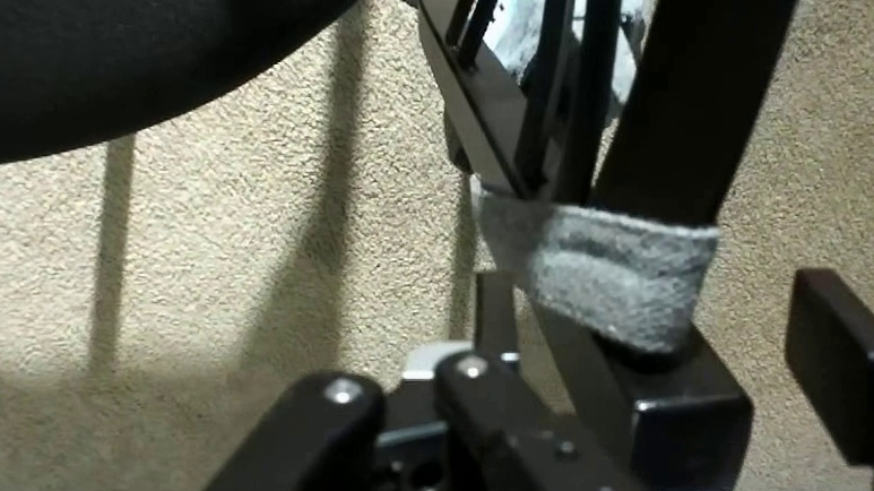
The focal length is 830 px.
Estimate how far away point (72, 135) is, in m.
0.58
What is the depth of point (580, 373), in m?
0.18
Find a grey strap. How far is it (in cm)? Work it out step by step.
Position in the image: (608, 268)
Edges: (572, 319), (595, 210)
Span in the image = sqrt((595 - 572)**2 + (319 - 210)**2) = 111 px
Actual span ~ 2.4 cm
Distance = focal length * actual span / span in the image = 830 * 2.4 / 111 = 17.9 cm
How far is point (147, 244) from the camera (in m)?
1.12
